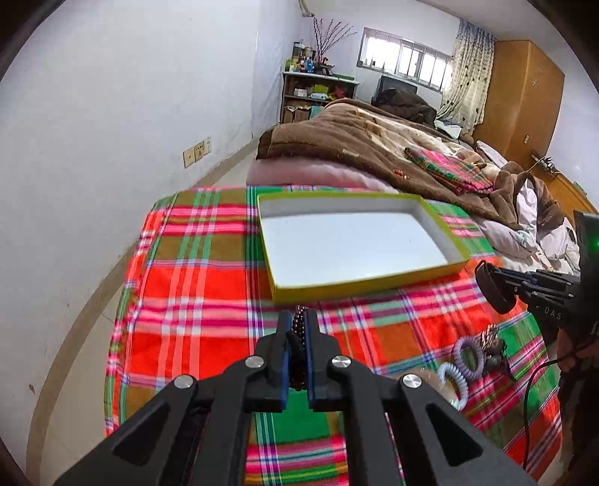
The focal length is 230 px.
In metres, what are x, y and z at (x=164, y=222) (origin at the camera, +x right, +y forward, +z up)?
(-0.181, 0.279, 0.049)

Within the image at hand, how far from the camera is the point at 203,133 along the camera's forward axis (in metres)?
1.031

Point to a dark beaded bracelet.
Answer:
(298, 338)

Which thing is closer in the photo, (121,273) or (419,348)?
(419,348)

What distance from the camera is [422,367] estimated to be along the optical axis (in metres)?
0.184

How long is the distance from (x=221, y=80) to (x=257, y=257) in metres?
1.281

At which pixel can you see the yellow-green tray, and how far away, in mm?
(371,288), 230 mm

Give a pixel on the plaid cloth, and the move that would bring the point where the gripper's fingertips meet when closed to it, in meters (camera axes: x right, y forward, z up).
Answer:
(195, 299), offset (-0.098, 0.077, -0.006)

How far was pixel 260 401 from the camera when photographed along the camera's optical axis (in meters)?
0.059

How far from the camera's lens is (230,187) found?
35.2 centimetres

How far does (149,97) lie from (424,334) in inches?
41.85

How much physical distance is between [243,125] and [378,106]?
1.343 m

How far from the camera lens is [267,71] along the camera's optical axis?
1.394 metres

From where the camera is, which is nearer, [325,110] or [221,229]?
[221,229]

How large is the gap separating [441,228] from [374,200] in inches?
4.70

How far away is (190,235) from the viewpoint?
0.885 feet

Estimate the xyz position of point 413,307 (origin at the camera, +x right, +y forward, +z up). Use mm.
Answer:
(131, 232, -56)

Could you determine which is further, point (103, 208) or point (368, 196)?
point (103, 208)

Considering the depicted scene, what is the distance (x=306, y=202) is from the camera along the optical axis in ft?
1.036

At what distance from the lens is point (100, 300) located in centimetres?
65.1
